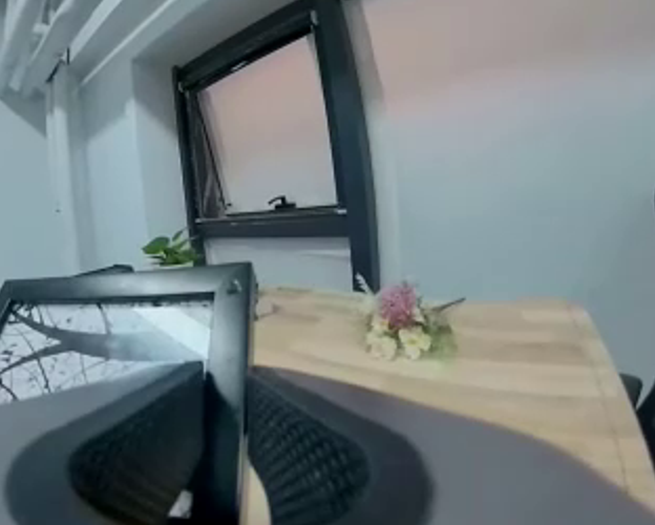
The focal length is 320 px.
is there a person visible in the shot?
No, nobody in view
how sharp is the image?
Somewhat soft and blurry
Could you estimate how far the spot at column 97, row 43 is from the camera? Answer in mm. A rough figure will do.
1119 millimetres
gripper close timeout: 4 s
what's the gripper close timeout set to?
4 s
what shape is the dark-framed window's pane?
It's roughly rectangular, though it looks skewed from this angle.
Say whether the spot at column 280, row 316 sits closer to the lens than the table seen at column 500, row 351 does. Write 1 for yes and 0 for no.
0
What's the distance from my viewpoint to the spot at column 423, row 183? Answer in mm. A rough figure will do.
1072 millimetres
